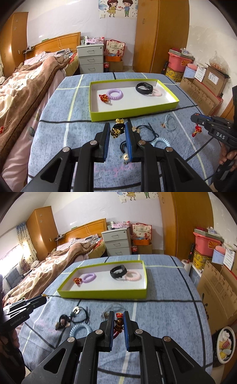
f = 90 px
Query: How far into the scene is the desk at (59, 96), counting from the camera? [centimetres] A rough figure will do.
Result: The camera is 28 centimeters from the desk at (59, 96).
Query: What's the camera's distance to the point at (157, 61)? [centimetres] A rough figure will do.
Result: Somewhere near 100 centimeters.
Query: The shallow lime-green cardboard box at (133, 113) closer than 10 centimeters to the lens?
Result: nope
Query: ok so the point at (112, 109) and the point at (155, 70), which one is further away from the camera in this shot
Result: the point at (155, 70)
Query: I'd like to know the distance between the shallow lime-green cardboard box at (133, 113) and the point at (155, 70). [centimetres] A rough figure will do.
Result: The distance is about 109 centimeters.
